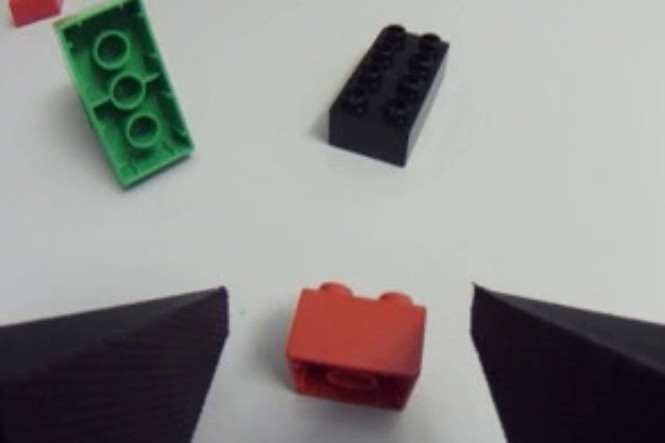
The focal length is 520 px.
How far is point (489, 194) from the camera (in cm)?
18.9
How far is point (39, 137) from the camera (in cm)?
20.1
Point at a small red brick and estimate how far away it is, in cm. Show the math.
Pixel: (355, 344)
Edges: (290, 334), (420, 356)
Apparent size = sqrt((420 - 290)^2 + (356 - 334)^2) = 132 px
Real size ≈ 3.1 cm
Distance = focal length * real size / apparent size = 520 * 3.1 / 132 = 12.2 cm
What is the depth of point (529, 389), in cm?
7.9
